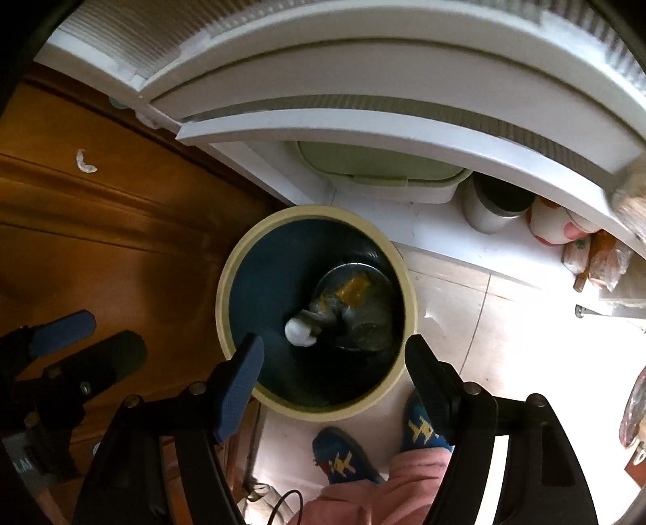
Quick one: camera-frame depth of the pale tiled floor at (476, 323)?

About 0.391 m.

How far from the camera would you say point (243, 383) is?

About 0.080 m.

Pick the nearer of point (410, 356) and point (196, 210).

Point (410, 356).

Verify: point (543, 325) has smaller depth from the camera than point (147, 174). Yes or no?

No.

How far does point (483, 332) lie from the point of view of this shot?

About 0.385 m.

